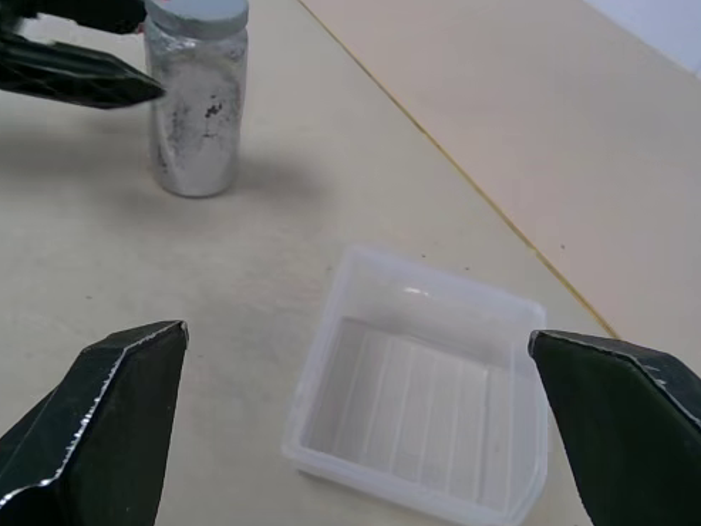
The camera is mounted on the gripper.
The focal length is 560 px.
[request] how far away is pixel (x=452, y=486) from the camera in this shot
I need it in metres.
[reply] 0.238 m
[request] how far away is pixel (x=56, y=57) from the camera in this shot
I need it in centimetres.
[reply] 24.6 cm
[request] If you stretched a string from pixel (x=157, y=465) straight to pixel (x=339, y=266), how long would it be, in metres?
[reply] 0.239 m
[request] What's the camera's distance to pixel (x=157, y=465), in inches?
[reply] 3.2 in
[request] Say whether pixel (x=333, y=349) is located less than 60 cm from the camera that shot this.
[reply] yes
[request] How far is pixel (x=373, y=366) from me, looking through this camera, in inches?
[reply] 10.8 in
